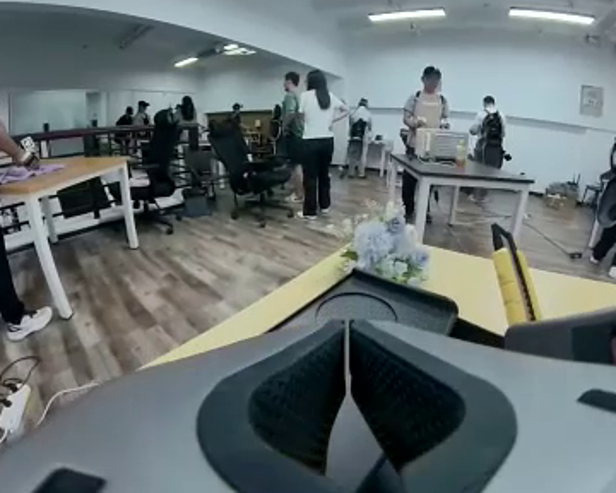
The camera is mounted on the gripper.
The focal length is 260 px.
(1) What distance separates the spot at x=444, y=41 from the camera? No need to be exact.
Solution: 3.3m
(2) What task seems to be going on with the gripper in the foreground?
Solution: The gripper seems to be working at a yellow table with a dark tray and blue and white flowers on it.
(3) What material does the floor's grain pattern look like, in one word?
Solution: Wood
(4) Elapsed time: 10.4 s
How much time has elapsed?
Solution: 10.4 s
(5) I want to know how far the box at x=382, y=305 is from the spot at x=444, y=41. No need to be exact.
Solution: 5.3m
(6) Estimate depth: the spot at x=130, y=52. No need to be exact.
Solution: 3.8m
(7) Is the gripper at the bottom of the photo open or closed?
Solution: Closed, or nearly so
